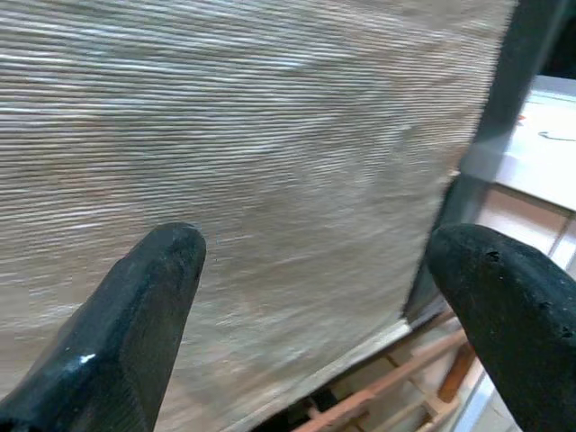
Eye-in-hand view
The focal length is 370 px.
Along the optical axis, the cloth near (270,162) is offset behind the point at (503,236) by 6.3 centimetres.
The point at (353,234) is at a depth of 19.9 centimetres.
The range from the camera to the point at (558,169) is 36.9 centimetres.
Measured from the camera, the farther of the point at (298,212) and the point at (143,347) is the point at (298,212).
